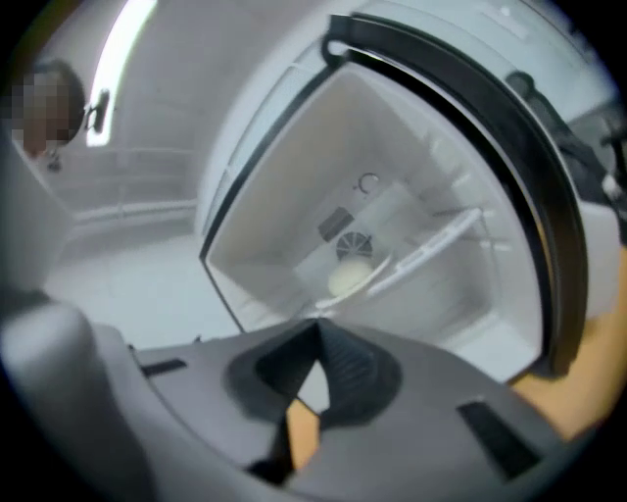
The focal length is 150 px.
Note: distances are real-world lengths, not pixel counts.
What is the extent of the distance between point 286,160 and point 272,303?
265mm

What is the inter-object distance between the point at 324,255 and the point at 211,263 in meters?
0.251

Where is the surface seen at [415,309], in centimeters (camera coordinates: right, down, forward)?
(21.7, 13.3, 27.1)

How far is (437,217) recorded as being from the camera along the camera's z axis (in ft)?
0.693

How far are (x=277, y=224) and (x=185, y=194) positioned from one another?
8.613ft

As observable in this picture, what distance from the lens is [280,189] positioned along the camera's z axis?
0.210 m

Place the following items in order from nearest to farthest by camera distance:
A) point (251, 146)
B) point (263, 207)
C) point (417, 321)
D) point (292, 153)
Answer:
point (292, 153) → point (263, 207) → point (417, 321) → point (251, 146)

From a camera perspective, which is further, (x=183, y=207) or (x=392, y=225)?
(x=183, y=207)

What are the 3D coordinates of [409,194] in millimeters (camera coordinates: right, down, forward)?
(187, -108, 258)

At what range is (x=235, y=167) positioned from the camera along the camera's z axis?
1.140 metres

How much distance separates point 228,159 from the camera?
1151 mm

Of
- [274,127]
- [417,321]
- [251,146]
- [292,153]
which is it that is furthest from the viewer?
[251,146]

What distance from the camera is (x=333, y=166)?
9.23 inches

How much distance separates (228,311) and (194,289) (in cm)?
173.7

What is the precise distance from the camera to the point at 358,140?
0.205 m

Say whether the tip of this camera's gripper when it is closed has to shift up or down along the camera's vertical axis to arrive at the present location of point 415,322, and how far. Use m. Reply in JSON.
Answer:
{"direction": "down", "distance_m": 0.113}

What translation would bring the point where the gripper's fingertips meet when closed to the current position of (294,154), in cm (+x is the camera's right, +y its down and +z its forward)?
(-2.0, -17.2, 6.0)

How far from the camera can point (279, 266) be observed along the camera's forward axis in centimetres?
37.4

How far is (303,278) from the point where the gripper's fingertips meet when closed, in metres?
0.298

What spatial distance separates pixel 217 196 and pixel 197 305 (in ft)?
3.970

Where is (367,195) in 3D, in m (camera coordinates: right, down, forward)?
(0.111, -0.112, 0.295)

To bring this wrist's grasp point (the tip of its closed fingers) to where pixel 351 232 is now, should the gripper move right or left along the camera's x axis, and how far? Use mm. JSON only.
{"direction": "right", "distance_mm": 85}

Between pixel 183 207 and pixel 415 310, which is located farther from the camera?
pixel 183 207

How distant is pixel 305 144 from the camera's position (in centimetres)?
16.2

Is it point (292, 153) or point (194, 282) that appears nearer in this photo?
point (292, 153)

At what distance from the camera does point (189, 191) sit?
5.637ft

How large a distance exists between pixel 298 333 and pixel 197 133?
2.639 metres
